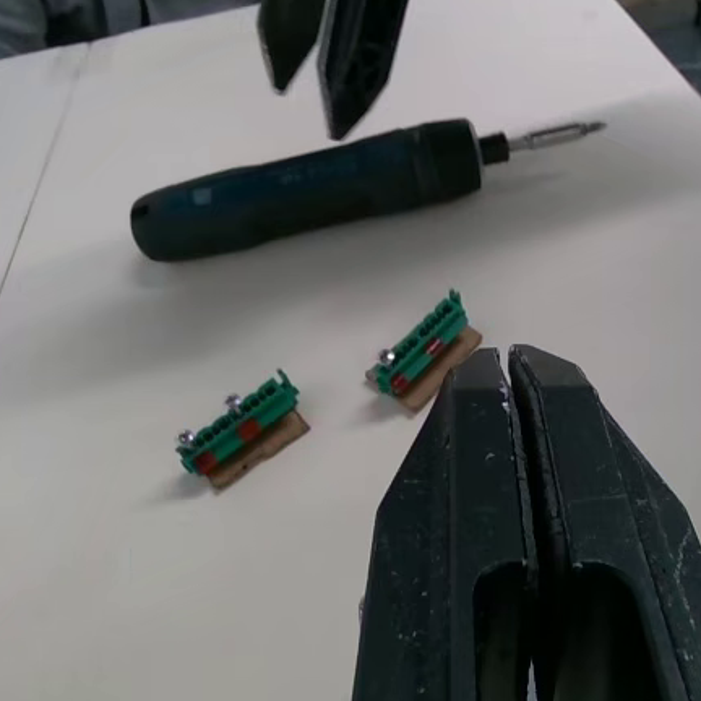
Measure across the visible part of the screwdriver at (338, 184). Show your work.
Actual size ≈ 24.6 cm
Edges: (134, 233), (600, 123)
Size in the image = √((600 − 134)² + (233 − 123)²) = 479 px
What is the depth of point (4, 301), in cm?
33.2
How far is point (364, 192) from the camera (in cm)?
30.0
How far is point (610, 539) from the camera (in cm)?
6.0
